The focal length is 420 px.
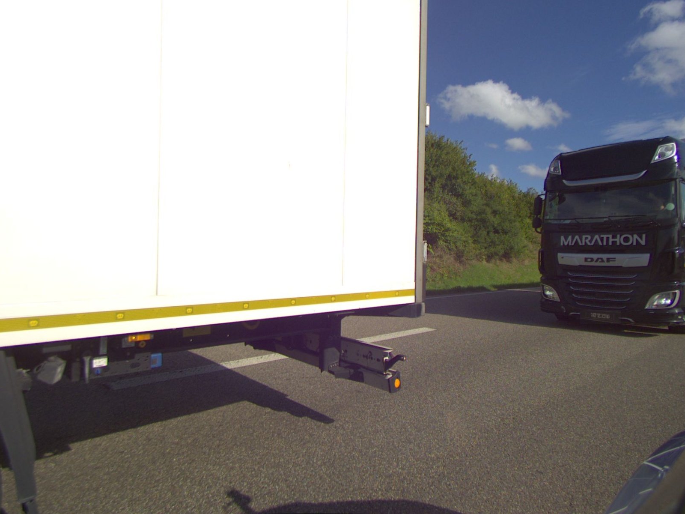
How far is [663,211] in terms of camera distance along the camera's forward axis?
8257 millimetres

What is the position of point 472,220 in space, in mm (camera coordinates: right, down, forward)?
(9456, -2584, 31841)

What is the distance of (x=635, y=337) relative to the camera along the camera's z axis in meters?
8.07

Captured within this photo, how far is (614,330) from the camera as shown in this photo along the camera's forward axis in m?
8.90

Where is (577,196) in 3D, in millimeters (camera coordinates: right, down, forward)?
(5807, -1455, 10951)

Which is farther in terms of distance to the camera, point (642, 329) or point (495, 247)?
point (495, 247)

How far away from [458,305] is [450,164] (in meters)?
21.8

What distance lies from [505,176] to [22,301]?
48.7 meters

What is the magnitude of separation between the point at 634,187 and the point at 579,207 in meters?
1.26

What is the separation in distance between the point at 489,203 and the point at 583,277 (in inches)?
1086

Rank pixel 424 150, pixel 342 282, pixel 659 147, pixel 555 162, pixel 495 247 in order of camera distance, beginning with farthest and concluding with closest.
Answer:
1. pixel 495 247
2. pixel 555 162
3. pixel 659 147
4. pixel 424 150
5. pixel 342 282

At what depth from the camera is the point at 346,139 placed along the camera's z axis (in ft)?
9.12

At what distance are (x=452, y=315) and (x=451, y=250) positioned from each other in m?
17.5

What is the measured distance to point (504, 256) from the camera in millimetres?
33085

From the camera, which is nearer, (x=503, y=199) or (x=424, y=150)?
(x=424, y=150)

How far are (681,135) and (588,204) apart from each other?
7.43ft

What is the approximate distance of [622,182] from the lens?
8772 millimetres

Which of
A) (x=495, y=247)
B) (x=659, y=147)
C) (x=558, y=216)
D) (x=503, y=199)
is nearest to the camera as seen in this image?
(x=659, y=147)

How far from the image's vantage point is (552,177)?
9.53 metres

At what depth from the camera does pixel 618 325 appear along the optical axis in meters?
9.34

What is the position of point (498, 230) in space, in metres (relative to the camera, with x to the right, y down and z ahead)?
(11.49, -1.91, 32.35)

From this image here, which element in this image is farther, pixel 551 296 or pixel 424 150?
pixel 551 296

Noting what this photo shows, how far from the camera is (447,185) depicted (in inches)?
1324
